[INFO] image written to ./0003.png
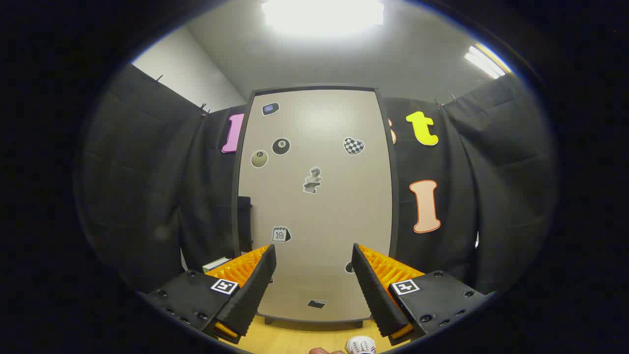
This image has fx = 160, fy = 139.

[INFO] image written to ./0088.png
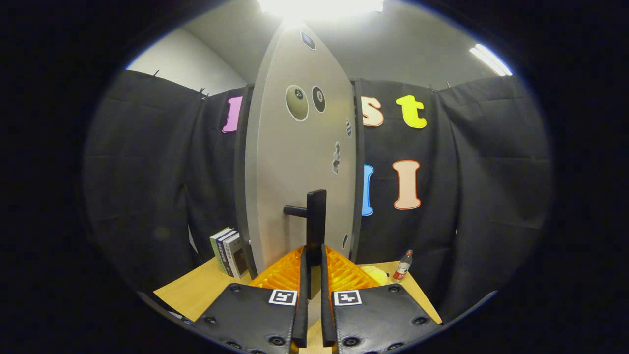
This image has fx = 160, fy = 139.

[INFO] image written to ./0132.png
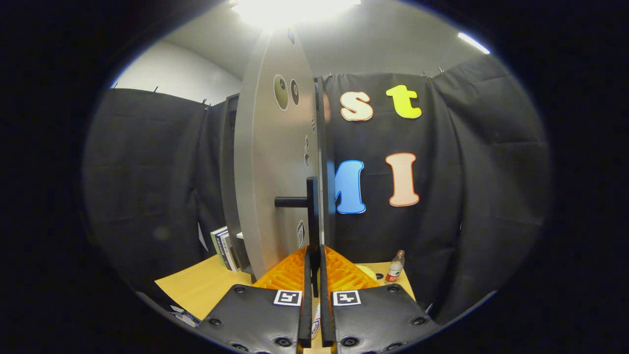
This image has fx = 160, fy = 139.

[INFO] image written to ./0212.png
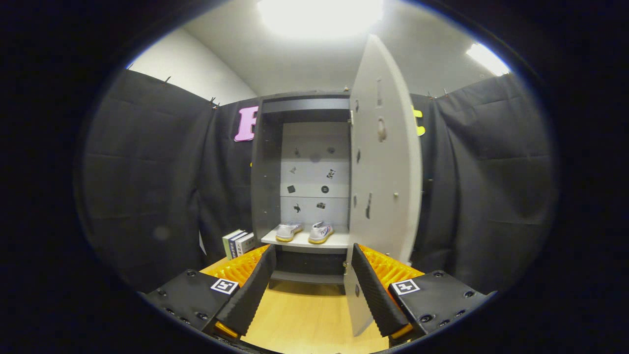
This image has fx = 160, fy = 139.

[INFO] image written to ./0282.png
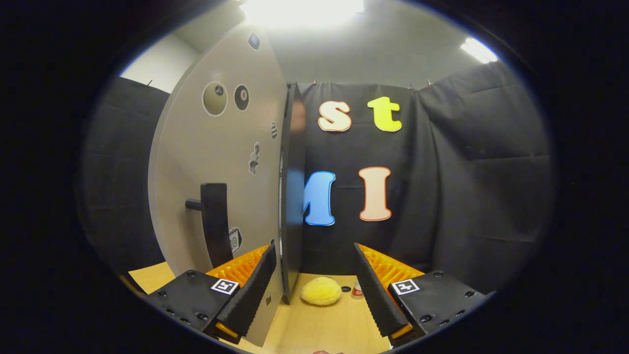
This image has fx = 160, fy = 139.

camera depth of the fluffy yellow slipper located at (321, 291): 49.1 cm
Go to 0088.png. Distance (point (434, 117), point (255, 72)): 219.1 cm
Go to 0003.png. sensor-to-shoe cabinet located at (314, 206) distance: 32.9 cm
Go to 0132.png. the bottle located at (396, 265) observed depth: 50.6 cm
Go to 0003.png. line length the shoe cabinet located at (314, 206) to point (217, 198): 69.4 cm
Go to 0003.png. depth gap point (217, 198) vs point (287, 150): 40.7 cm
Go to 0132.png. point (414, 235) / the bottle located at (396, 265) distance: 28.6 cm
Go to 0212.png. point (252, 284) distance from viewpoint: 7.6 cm
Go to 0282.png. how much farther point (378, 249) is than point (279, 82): 38.2 cm
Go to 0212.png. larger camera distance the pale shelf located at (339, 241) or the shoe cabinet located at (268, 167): the shoe cabinet
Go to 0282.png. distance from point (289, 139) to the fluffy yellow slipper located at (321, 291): 62.3 cm
